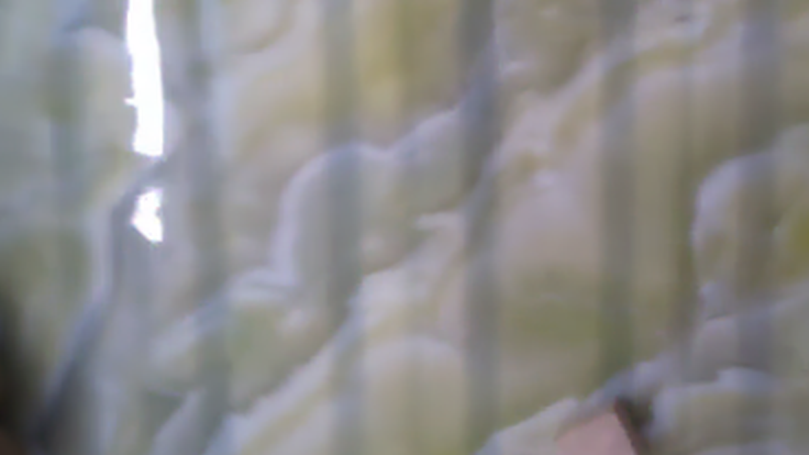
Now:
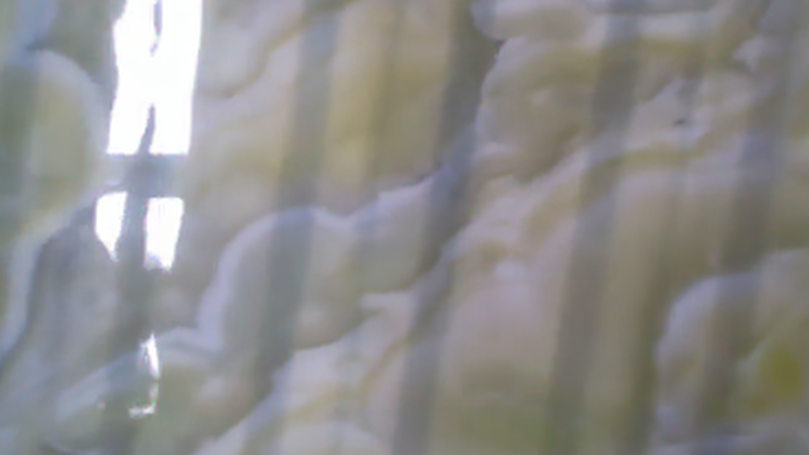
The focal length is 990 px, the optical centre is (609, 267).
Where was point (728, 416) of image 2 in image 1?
[763, 284]
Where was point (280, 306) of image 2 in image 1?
[341, 239]
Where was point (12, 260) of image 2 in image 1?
[89, 229]
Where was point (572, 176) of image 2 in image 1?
[592, 83]
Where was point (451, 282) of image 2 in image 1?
[494, 196]
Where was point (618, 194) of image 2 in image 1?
[637, 94]
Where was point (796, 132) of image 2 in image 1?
[795, 13]
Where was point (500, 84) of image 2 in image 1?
[513, 5]
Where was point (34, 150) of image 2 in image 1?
[92, 125]
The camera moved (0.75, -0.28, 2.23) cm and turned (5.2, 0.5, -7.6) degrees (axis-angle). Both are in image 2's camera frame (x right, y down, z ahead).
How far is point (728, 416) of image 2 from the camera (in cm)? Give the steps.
Same point in image 1: (763, 284)
Lens distortion: small
Without the rotation = (763, 284) rotated by (-5.2, -0.5, 7.6) degrees = (746, 394)
Disparity in y = 394 − 416 = -22 px
Pixels from centre = 394 − 267 = 127 px
Depth = (focal length × move down − pixels from centre × move ahead) / disparity = (990 × (-0.28) − 127 × 2.23) / (-22) = (-277.2 − 283.21) / (-22) = -560.41 / (-22) = 25.5 cm
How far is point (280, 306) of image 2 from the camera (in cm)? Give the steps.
Same point in image 1: (341, 239)
Lens distortion: small
Without the rotation = (341, 239) rotated by (-5.2, -0.5, 7.6) degrees = (332, 293)
Disparity in x = 332 − 280 = 52 px
Pixels from centre = 332 − 609 = -277 px
Depth = (focal length × move right − pixels from centre × move ahead) / disparity = (990 × 0.75 − (-277) × 2.23) / 52 = (742.5 − (-617.71)) / 52 = 1360.21 / 52 = 26.2 cm
